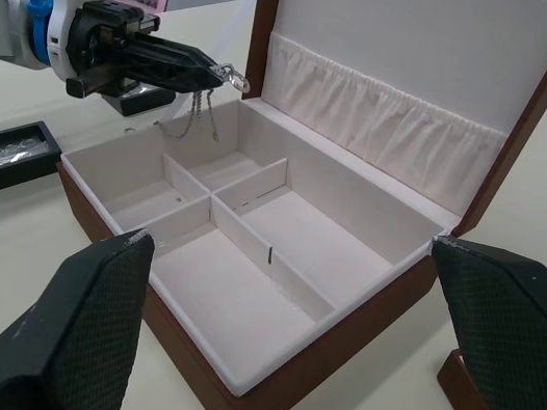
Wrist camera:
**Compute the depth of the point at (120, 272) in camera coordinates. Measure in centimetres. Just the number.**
7.7

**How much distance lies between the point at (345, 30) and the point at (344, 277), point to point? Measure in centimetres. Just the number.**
18.3

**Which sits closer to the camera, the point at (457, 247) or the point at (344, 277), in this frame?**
point at (457, 247)

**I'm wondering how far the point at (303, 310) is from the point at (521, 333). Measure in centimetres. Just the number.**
19.2

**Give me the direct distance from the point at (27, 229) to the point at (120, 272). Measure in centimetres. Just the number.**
28.0

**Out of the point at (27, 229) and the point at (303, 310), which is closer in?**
point at (303, 310)

